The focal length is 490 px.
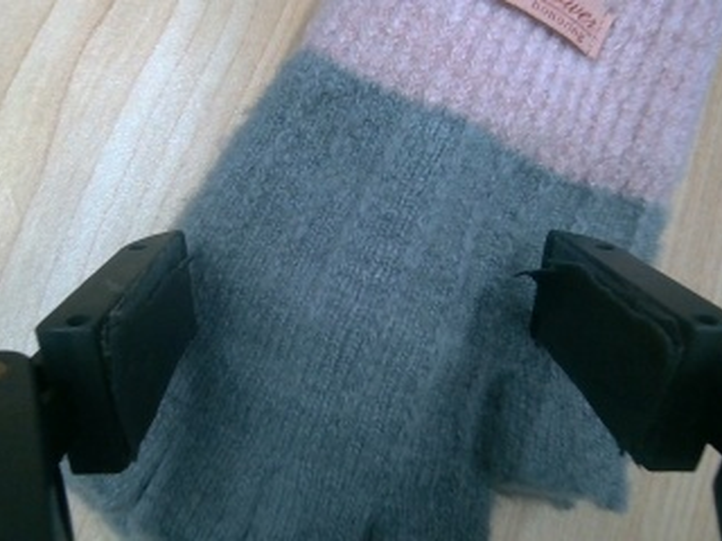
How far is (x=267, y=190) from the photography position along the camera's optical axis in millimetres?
110

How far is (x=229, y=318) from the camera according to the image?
0.337 ft

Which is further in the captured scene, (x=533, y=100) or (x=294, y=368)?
(x=533, y=100)

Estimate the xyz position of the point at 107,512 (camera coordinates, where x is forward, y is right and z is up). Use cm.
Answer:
(9.5, -5.1, -4.9)

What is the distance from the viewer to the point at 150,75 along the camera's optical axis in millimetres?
125

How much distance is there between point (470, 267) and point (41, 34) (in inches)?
4.92

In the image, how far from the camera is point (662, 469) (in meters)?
0.074

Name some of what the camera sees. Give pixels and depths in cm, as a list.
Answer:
- small tan label (553, 23): 13.0 cm

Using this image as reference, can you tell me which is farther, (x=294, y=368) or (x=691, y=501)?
(x=691, y=501)

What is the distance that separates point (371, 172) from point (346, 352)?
0.041m

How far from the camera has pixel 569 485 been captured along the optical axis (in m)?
0.111

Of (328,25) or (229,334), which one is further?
(328,25)

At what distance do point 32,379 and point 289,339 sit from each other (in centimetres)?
5.1

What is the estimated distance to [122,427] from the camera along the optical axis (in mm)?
67

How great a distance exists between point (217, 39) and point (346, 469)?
0.113 m

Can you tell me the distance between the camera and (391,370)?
4.15 inches

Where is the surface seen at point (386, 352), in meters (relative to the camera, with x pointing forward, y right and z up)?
(0.106, 0.005, -0.018)

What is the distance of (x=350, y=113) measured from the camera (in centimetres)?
11.6
